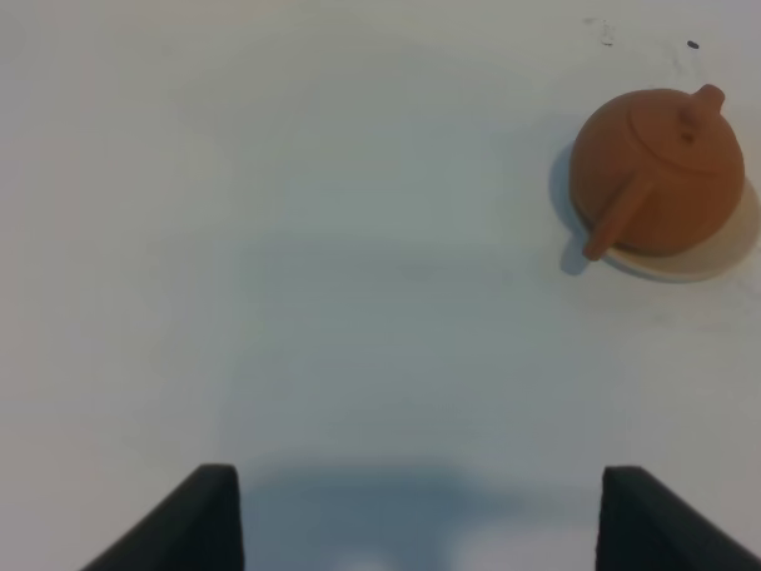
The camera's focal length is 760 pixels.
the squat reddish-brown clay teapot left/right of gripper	right
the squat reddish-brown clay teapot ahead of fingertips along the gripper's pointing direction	283 mm
